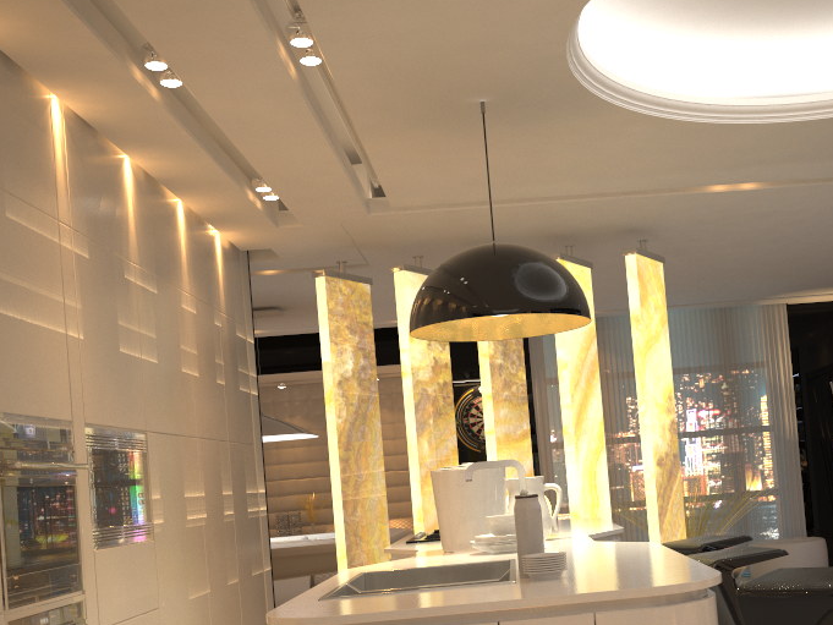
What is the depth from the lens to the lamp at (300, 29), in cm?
366.9
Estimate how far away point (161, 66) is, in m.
3.792
